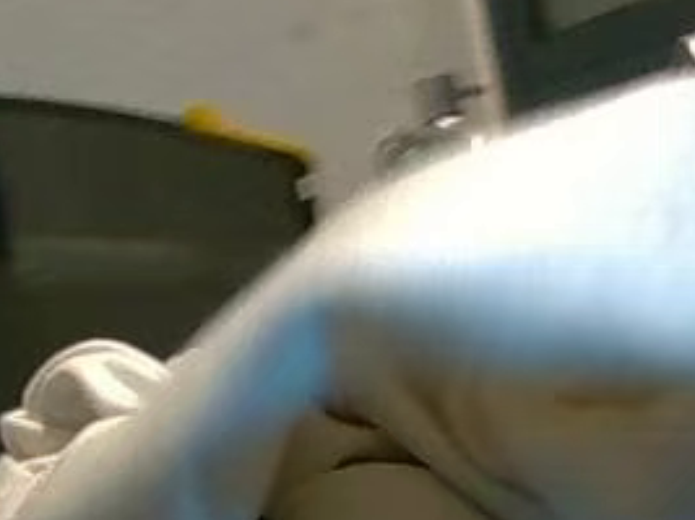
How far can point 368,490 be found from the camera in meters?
0.08

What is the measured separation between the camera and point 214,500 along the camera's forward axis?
65 mm

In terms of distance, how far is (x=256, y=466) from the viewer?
0.07m

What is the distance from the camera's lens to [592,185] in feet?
0.22

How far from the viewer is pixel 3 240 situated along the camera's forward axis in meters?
0.40

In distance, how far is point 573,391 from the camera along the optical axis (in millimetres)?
66

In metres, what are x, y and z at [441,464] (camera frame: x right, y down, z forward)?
(0.006, 0.014, 0.073)

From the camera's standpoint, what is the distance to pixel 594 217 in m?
0.07

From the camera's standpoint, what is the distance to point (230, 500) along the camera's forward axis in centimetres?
6.5

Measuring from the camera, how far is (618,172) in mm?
68
